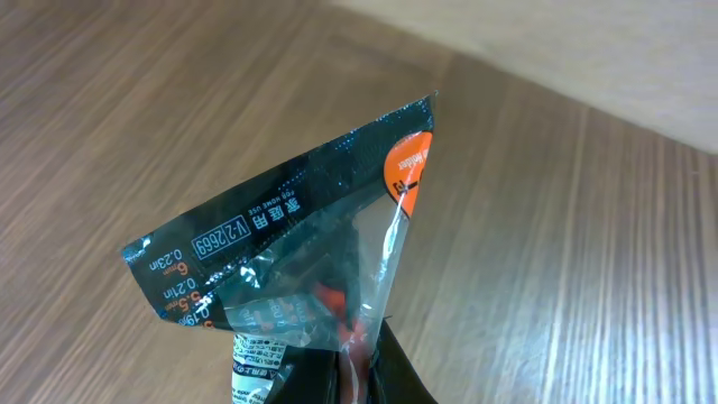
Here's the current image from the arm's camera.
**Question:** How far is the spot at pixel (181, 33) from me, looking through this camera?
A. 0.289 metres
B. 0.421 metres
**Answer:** A. 0.289 metres

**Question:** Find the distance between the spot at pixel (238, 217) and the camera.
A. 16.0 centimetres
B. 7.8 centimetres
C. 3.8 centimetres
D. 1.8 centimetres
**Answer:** B. 7.8 centimetres

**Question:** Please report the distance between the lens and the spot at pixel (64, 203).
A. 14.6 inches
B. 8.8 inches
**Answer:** B. 8.8 inches

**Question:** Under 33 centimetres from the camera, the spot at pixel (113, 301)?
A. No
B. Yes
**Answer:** B. Yes

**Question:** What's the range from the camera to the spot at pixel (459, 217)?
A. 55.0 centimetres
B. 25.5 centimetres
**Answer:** B. 25.5 centimetres

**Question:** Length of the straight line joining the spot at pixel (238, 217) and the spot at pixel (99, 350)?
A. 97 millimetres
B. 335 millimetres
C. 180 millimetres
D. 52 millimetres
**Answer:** C. 180 millimetres

